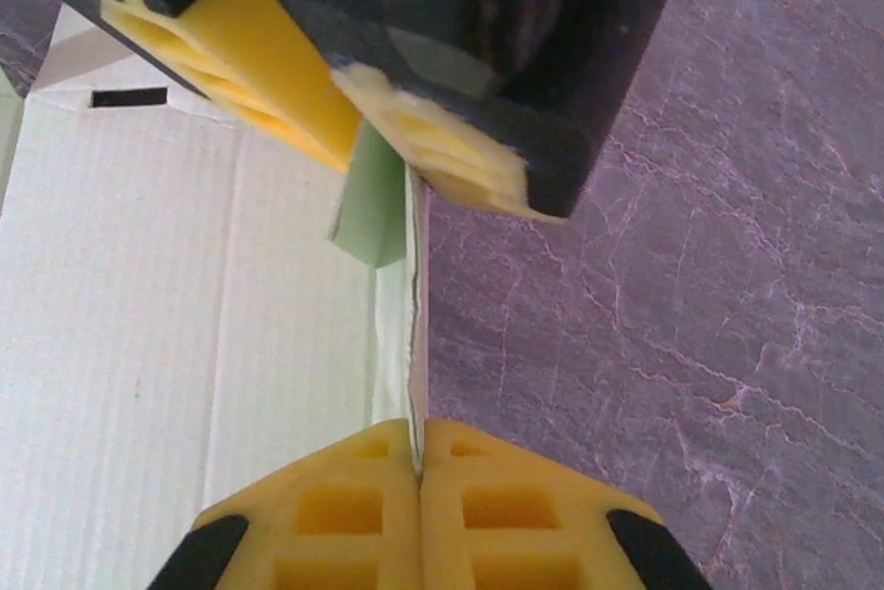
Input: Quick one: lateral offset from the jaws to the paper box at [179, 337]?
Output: Should be 2.1in left.
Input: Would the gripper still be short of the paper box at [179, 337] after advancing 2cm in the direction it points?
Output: yes
